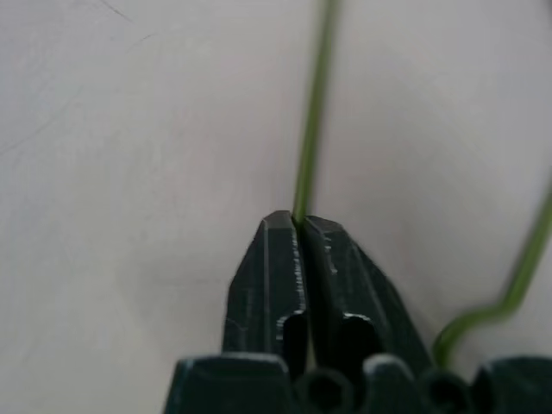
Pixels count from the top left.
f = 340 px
I'd like the distance from the camera to the point at column 89, row 152. No need to be exact.
approx. 109 millimeters
What's the range from the camera to the point at column 203, row 182? No need to be exact.
approx. 107 millimeters
What's the distance between the point at column 454, row 123 and the point at column 286, row 33? No need to be exact.
approx. 58 millimeters
Could you estimate how far the point at column 454, row 123 is from the camera? No need to be exact.
approx. 103 millimeters
how far away is the point at column 286, row 33 from the camera in this shot
No need to be exact.
approx. 105 millimeters
How far is the point at column 204, row 223 from where the picture was taken? No need to be exact.
approx. 106 millimeters
how far between the point at column 89, row 152 and the point at column 204, row 223
No need to be exact.
approx. 45 millimeters
